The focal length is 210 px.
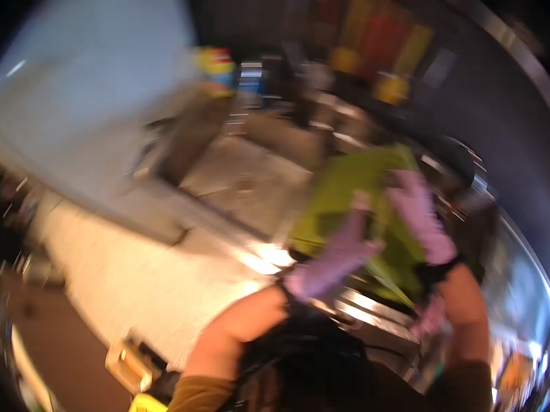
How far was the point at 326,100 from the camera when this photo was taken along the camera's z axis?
1.993 ft

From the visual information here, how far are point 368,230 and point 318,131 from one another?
467mm

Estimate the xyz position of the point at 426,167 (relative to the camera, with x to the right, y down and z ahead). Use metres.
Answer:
(0.571, -0.151, 0.646)

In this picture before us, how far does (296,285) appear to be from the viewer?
322 mm

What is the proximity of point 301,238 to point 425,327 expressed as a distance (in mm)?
510

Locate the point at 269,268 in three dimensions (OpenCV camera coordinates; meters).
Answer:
(-0.016, 0.168, 0.559)

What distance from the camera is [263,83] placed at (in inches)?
25.59

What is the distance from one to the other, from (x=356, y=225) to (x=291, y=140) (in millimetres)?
515

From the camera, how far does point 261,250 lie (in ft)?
1.836

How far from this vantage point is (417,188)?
1.077 feet

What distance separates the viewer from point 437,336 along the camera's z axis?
1.457 ft

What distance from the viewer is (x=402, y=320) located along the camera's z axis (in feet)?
1.595

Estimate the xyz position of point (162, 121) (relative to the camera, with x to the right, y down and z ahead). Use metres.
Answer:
(-0.456, -0.340, 0.720)

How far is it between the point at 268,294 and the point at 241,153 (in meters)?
0.736

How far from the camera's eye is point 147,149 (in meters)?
0.691

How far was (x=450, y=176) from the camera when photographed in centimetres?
56.3
